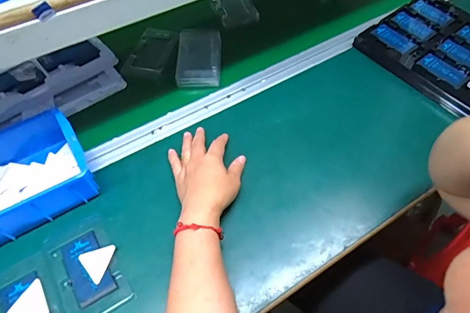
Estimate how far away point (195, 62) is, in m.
0.616
